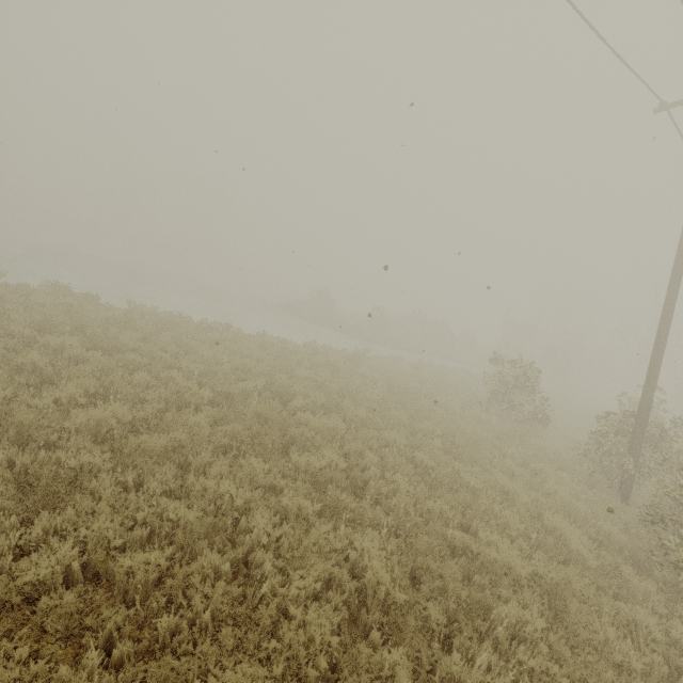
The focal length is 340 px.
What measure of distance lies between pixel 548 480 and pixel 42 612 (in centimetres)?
1055

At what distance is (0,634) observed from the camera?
2.63 meters

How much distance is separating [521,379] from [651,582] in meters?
9.62

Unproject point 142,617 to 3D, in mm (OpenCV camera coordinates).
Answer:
(-2006, 2780, 3441)

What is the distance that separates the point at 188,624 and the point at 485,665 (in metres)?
3.27

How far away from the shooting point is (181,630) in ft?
11.1

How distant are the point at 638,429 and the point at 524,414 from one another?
4646 mm

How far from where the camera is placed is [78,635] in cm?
324

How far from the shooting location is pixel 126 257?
114 ft

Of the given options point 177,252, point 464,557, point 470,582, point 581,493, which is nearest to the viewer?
point 470,582

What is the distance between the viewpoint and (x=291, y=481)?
6027 millimetres

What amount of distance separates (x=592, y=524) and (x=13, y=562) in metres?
10.3

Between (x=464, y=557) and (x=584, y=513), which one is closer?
(x=464, y=557)

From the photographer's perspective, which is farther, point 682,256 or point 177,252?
point 177,252

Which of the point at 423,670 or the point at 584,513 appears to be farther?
the point at 584,513

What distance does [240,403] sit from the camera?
332 inches

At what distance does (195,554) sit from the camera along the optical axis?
423 cm

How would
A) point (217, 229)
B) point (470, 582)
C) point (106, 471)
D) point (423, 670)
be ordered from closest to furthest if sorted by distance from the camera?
point (423, 670)
point (106, 471)
point (470, 582)
point (217, 229)

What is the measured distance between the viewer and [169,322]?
1347cm

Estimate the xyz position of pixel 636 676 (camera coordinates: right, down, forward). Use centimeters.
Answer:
(359, 407, 416)
